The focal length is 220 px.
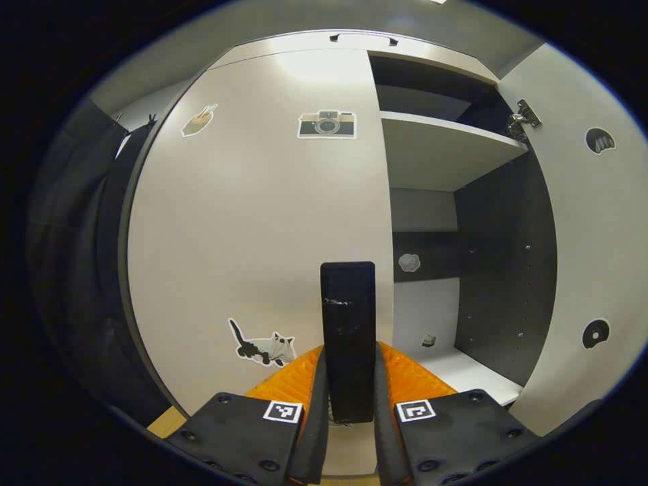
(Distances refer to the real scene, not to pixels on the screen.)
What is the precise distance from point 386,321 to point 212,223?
16.7cm

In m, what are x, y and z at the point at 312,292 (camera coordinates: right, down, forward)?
(-0.009, 0.041, 0.155)

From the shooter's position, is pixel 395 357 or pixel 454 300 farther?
pixel 454 300

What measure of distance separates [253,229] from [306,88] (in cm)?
18.6

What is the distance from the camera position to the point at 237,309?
15.7cm

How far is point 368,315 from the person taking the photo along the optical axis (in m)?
0.11

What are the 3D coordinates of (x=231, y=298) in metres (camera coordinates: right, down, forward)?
(-0.076, 0.050, 0.158)

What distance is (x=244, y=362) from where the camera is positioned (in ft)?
0.50

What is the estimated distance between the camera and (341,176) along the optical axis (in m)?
0.16

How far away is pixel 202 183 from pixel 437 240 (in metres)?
0.43

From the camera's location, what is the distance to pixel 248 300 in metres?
0.16

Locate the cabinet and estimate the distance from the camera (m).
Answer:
[187,243], 0.165 m

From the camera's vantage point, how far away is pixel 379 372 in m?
0.09

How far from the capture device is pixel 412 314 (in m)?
0.41

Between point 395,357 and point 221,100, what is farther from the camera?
point 221,100

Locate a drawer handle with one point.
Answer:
(362, 37)

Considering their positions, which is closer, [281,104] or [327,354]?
[327,354]

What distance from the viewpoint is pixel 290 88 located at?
0.594 ft

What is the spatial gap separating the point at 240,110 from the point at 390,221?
206mm
